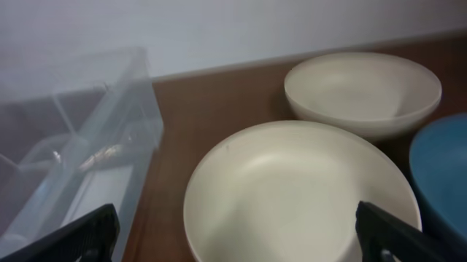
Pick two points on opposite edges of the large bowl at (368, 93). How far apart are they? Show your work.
Actual span ≈ 20.5 cm
Opposite edges: (291, 69), (429, 112)
Span in pixels = √((429 - 291)² + (112 - 69)²) = 145 px
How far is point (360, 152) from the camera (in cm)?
25.4
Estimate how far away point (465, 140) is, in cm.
26.1
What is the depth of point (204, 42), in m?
0.560
